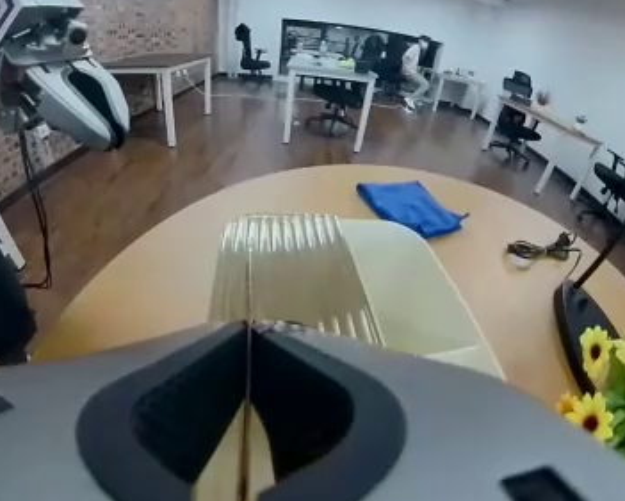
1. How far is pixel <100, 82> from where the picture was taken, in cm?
It's 18.1 cm away.
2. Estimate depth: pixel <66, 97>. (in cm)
The camera is 15.0 cm from pixel <66, 97>.
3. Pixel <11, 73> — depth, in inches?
About 4.4 in from the camera.
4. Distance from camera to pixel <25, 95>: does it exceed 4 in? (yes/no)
yes
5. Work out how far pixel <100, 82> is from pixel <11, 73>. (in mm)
Approximately 90 mm.
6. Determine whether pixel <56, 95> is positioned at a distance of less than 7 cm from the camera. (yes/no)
no
